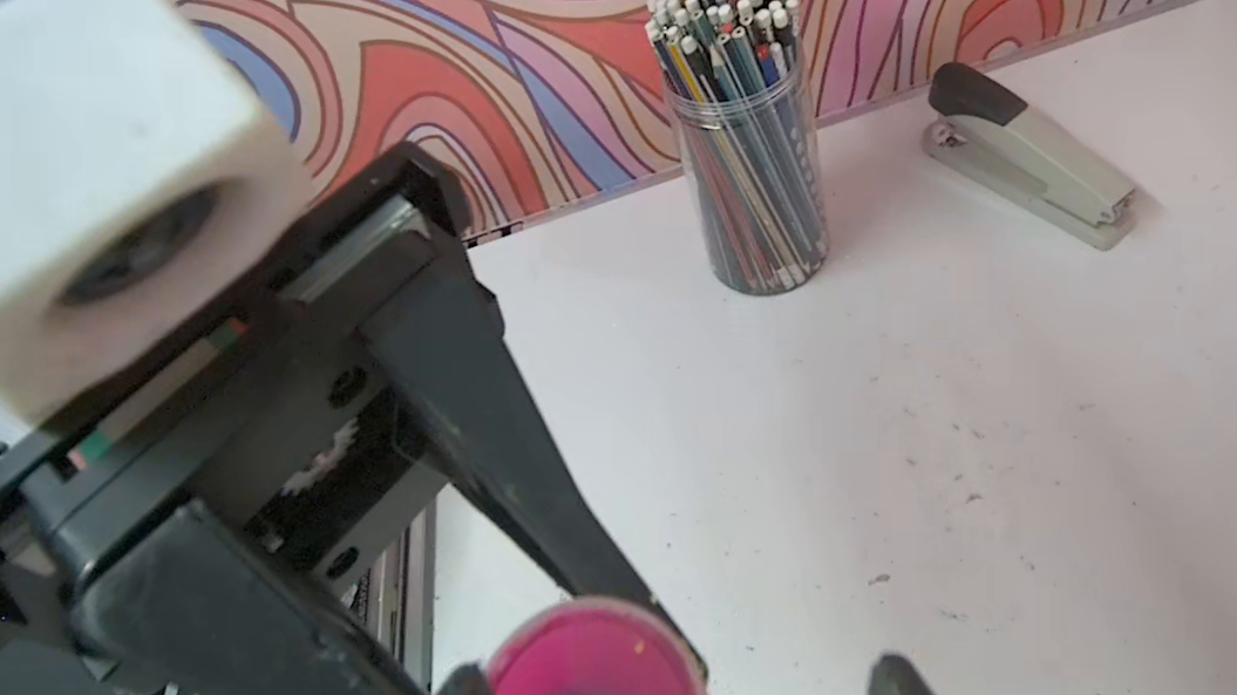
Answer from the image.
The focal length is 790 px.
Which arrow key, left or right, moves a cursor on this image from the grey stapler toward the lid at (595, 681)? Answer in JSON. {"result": "left"}
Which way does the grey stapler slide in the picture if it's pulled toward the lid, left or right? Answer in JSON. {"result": "left"}
